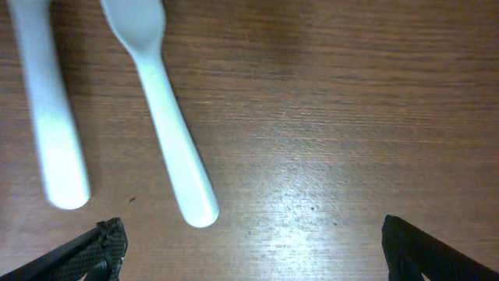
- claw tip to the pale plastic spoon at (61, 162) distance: 10.8cm
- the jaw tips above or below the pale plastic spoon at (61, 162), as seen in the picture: below
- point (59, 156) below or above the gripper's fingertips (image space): above
